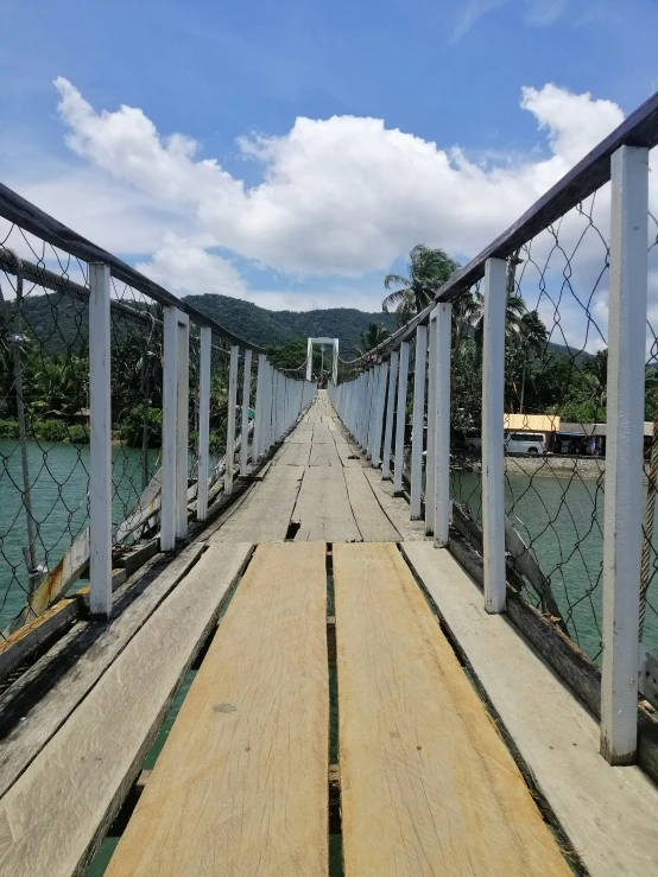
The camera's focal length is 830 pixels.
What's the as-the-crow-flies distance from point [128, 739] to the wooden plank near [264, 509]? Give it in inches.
73.3 inches.
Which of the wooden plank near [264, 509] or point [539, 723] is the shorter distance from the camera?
Point [539, 723].
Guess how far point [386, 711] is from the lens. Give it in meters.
1.974 meters.
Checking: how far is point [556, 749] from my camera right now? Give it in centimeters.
186.8 centimeters.
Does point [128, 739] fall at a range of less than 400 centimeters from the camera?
Yes.
